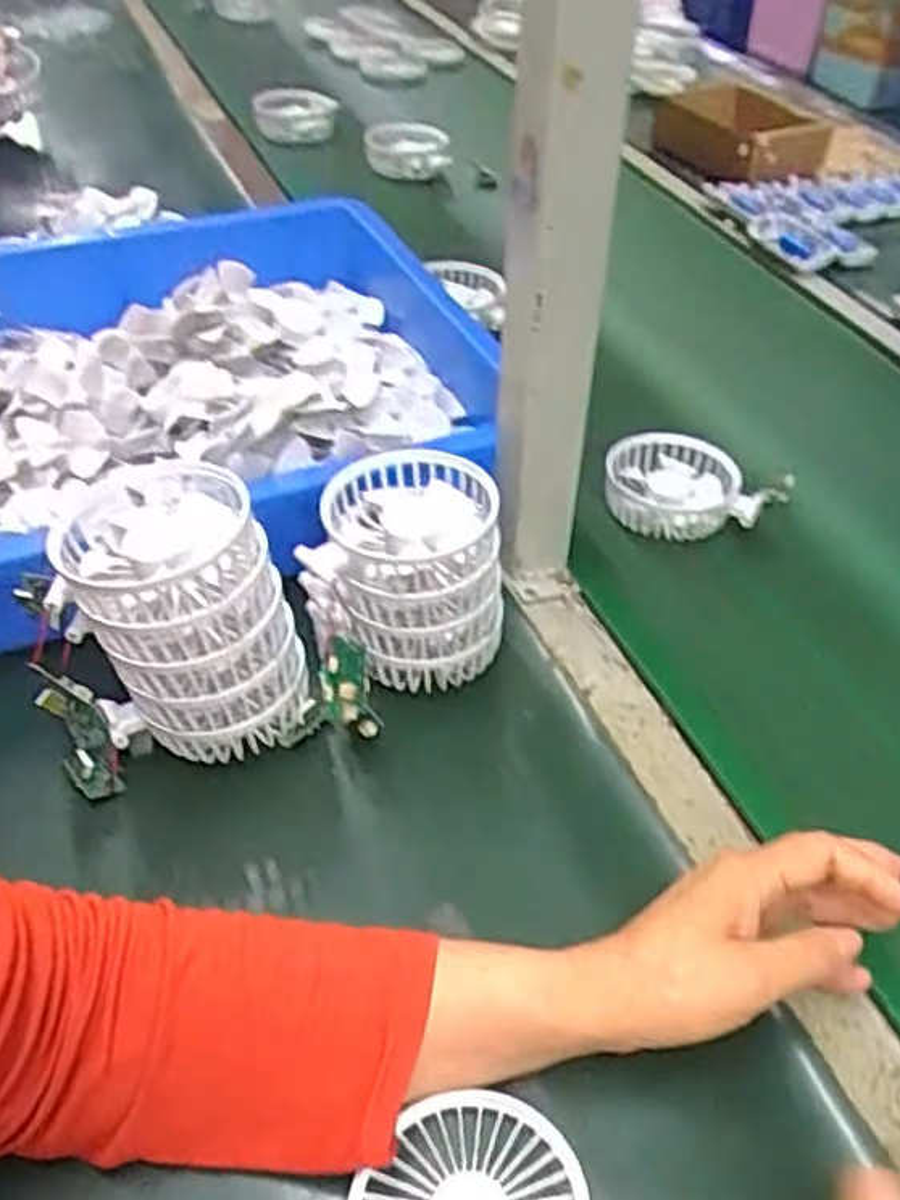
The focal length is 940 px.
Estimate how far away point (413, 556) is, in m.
0.496
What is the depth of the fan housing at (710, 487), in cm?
67.9
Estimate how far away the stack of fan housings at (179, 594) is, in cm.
48.7
